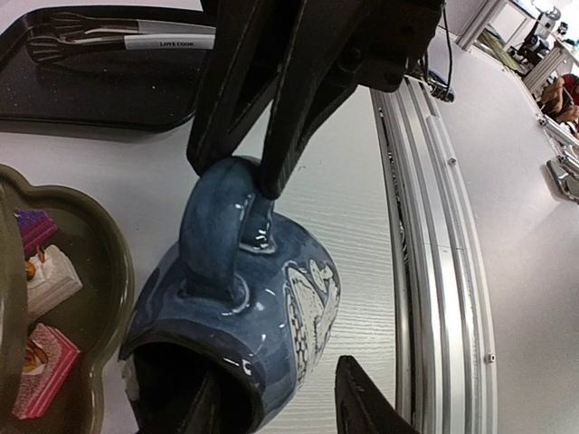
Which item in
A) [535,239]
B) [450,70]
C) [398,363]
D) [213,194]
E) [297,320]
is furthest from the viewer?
[450,70]

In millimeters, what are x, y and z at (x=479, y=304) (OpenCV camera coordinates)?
(205, 96, 263)

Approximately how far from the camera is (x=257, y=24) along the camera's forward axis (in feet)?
0.24

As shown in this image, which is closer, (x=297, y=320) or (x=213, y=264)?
(x=213, y=264)

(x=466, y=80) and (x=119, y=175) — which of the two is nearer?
(x=119, y=175)

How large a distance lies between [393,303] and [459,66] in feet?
1.86

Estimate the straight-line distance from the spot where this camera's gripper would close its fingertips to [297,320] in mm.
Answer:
18

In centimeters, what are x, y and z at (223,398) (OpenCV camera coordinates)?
(-1.8, 5.9, 8.5)

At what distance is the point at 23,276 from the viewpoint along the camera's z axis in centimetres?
8.0

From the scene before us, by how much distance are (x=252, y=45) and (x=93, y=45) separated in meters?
0.38

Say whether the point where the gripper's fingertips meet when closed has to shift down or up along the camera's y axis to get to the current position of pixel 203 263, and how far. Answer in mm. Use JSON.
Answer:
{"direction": "up", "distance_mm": 40}

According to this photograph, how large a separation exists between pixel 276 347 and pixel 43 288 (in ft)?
0.56

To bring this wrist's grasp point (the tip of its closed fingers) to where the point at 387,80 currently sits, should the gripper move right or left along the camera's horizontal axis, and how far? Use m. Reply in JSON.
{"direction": "right", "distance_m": 0.049}

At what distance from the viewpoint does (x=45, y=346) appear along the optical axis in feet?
0.46

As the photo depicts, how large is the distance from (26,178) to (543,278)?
2.070ft

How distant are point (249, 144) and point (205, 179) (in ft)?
0.77

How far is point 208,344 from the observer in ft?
0.24

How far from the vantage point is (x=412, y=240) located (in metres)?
0.29

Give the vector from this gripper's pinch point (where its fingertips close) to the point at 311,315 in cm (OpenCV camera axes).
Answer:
(1.2, -1.5, 1.6)

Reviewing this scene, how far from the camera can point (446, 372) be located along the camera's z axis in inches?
8.91

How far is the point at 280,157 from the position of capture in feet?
0.27

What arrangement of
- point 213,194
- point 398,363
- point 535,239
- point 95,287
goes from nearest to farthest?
point 213,194, point 95,287, point 398,363, point 535,239

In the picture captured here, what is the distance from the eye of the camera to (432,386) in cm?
21.9

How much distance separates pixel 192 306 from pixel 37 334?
0.15 meters

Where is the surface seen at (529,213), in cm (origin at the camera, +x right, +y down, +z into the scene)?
(38.9, 0.3, 37.3)

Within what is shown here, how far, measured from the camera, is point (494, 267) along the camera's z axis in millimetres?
298

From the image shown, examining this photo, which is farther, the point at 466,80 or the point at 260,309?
the point at 466,80
